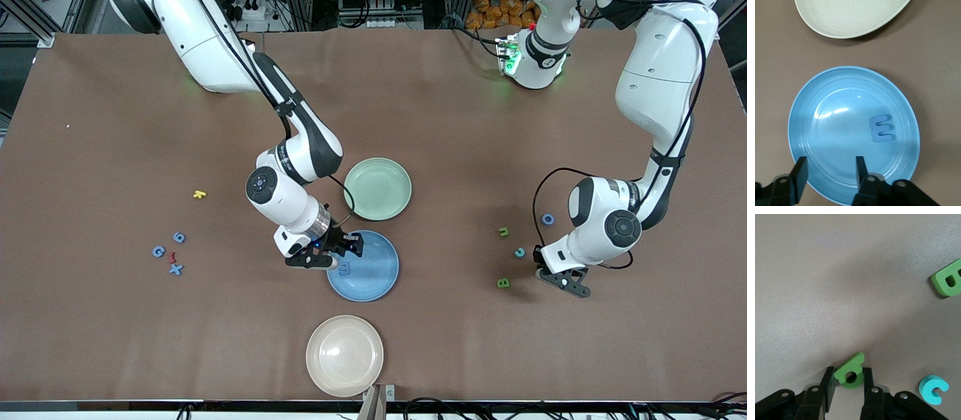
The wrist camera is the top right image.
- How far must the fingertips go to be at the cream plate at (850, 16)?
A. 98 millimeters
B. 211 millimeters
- B. 211 millimeters
